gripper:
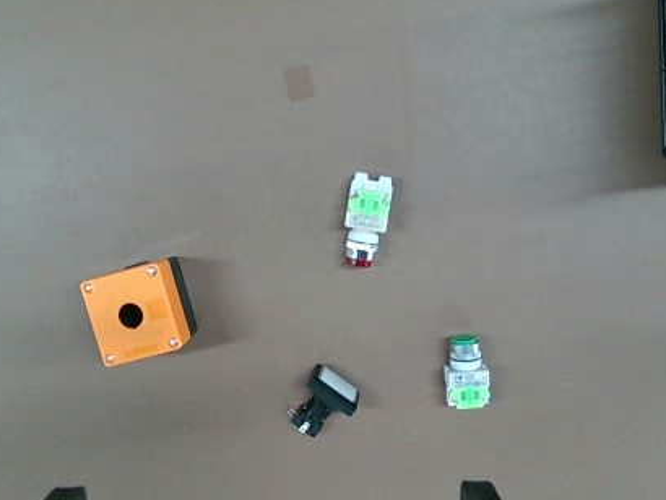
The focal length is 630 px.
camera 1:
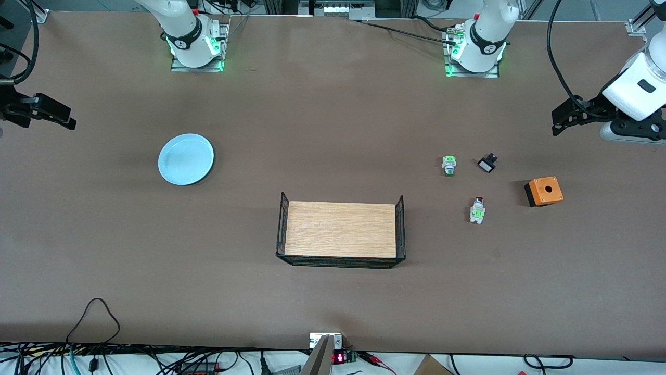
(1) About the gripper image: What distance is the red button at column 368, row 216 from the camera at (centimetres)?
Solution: ~55.3 cm
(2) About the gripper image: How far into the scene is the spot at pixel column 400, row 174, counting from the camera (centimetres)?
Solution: ~57.7 cm
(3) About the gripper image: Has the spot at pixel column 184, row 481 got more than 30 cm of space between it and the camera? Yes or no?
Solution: yes
